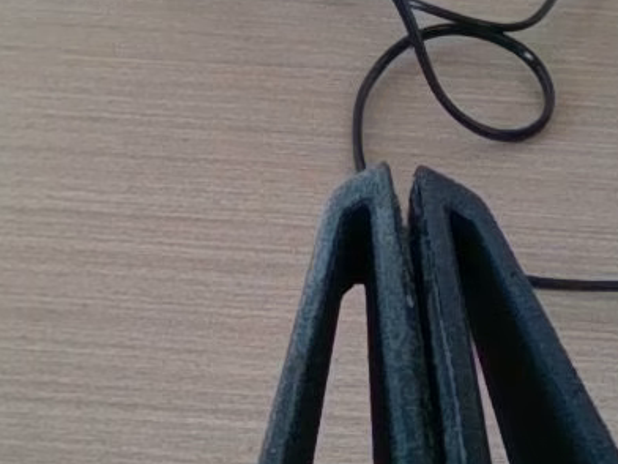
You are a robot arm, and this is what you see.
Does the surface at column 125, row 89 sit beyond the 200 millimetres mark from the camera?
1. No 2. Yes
2.
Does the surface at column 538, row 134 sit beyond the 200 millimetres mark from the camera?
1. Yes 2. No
1.
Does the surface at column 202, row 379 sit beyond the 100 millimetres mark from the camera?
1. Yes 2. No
1.
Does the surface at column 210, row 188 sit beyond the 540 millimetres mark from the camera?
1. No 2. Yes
1.
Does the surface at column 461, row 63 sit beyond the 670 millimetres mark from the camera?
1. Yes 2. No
2.
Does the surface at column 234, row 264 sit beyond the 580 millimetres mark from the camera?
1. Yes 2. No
2.
